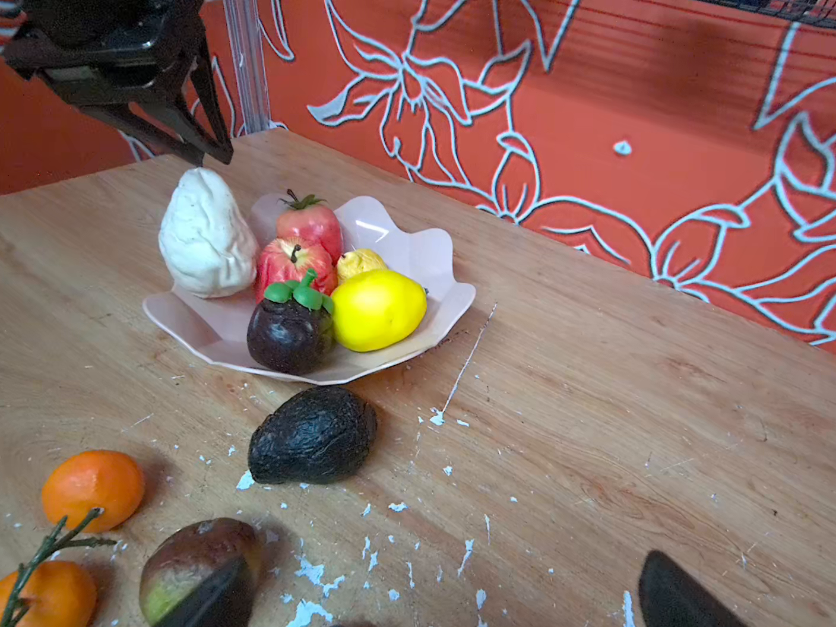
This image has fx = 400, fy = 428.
If y coordinates were measured upward from the bottom edge of the photo, which of the yellow lemon at column 379, row 300 or the avocado at column 312, row 441 would have the smaller y? -> The avocado
Scanning this photo from top to bottom, which of the yellow lemon at column 379, row 300 or the avocado at column 312, row 441 do you reach last? -> The avocado
